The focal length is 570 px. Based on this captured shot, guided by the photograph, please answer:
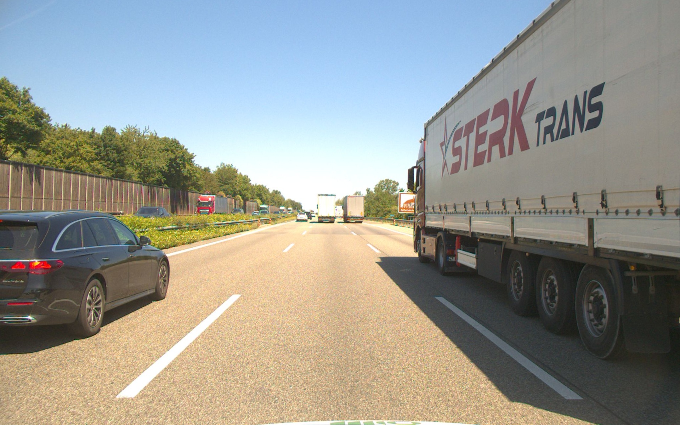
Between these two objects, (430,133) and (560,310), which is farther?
(430,133)

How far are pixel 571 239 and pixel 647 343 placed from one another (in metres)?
1.64

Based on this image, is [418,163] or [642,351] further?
[418,163]

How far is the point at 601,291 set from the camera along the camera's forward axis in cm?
629

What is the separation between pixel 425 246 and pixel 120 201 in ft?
221

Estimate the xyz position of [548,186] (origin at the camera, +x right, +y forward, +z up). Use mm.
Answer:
(2644, 7474, 284)

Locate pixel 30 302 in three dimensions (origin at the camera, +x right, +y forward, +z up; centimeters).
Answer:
(-301, 546, -85)

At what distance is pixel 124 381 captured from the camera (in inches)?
205

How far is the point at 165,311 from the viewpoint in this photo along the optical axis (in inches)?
346

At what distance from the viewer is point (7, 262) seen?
5249mm

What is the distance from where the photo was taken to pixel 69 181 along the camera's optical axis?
61.1 meters

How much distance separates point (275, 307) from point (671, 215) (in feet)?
20.0

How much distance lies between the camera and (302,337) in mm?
7050

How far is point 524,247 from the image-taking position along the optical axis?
8841 millimetres

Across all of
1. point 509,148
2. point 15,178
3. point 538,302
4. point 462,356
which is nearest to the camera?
point 462,356

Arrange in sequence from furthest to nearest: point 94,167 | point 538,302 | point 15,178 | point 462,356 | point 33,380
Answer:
1. point 94,167
2. point 15,178
3. point 538,302
4. point 462,356
5. point 33,380

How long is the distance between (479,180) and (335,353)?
571cm

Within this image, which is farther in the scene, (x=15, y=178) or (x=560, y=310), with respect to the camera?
(x=15, y=178)

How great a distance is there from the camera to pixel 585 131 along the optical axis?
6358 mm

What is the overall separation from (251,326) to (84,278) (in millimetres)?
2183

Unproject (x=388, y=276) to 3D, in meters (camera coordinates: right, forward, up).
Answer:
(1.04, 13.95, -1.56)

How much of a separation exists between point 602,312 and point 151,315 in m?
6.06

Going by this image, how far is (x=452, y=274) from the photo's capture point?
13.5 metres
